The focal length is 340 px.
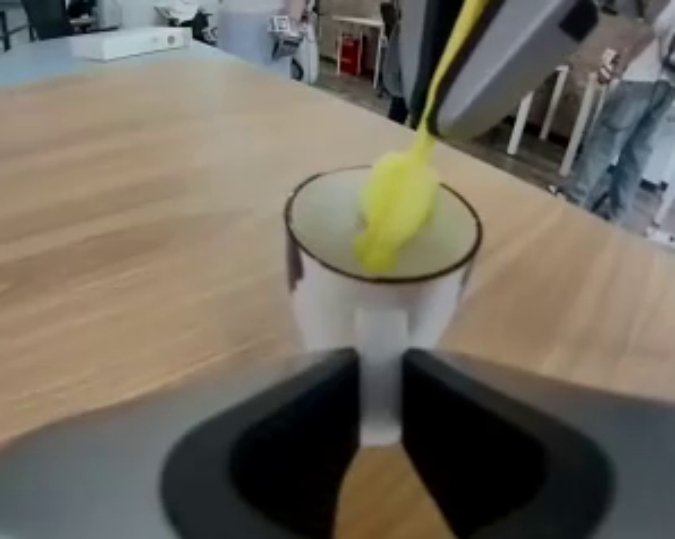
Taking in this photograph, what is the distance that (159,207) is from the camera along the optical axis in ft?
0.912

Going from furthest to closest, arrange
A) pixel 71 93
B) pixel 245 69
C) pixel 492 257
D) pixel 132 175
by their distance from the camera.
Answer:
1. pixel 245 69
2. pixel 71 93
3. pixel 132 175
4. pixel 492 257

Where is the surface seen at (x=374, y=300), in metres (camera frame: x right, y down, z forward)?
(0.012, 0.010, 0.116)

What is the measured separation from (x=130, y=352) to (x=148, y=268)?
0.220ft

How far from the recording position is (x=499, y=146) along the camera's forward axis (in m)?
2.557

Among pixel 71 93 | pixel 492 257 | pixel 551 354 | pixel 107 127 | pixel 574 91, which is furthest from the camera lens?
pixel 574 91

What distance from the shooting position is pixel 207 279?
22.5cm

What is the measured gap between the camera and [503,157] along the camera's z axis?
240.0 centimetres

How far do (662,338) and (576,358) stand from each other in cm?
8.6

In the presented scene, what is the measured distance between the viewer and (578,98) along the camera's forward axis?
2394 millimetres

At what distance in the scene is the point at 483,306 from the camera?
221 millimetres

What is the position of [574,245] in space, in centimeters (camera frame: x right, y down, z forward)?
(21.5, -1.3, 27.5)

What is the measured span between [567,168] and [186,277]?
280.3cm

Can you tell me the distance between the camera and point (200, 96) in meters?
0.527

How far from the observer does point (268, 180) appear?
0.327 metres

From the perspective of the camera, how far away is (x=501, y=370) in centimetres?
9.1

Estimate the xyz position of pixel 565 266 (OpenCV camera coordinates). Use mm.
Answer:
(187, 5, 254)

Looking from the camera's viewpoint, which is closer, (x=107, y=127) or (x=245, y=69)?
(x=107, y=127)

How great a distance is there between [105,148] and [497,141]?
2.964m

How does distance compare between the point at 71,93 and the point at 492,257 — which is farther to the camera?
the point at 71,93

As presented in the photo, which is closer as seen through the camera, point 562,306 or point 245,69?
point 562,306

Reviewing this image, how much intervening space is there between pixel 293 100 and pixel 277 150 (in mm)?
219

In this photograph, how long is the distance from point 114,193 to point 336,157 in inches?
9.25
